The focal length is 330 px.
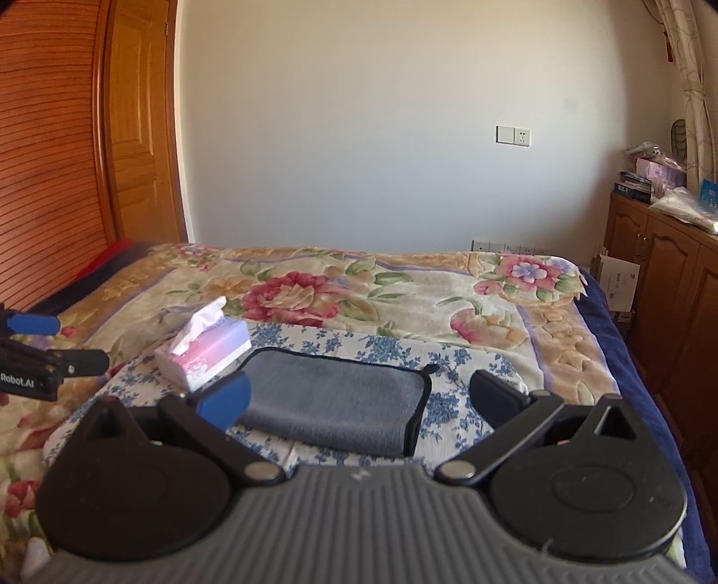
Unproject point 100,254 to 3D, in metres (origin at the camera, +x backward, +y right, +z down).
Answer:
(-0.838, -0.856, -0.130)

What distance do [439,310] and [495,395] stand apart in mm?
607

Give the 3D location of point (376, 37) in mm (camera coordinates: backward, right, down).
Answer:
(-1255, 72, -1239)

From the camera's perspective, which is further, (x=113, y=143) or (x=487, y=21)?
(x=113, y=143)

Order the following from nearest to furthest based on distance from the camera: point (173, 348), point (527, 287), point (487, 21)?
point (173, 348) < point (527, 287) < point (487, 21)

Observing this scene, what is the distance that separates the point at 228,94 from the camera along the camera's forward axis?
151.0cm

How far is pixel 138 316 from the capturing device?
2.220 ft

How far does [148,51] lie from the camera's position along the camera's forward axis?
3.965ft

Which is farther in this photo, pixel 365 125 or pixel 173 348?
pixel 365 125

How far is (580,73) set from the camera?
1077 millimetres

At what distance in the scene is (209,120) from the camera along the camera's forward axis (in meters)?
1.595

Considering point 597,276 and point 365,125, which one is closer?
point 597,276

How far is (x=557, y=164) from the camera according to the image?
4.337 ft

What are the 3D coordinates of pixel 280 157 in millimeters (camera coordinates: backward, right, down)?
(-1626, -428, -724)

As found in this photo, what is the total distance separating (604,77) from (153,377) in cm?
205.9

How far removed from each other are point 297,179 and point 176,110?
94.5cm

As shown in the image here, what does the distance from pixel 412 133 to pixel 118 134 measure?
4.952ft

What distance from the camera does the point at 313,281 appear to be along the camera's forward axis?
856mm

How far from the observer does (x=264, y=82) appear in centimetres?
145.0

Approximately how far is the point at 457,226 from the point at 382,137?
572 mm

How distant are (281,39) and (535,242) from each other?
1.697 metres

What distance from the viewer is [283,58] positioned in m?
1.374

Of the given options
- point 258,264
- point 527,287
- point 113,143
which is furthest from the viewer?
point 113,143
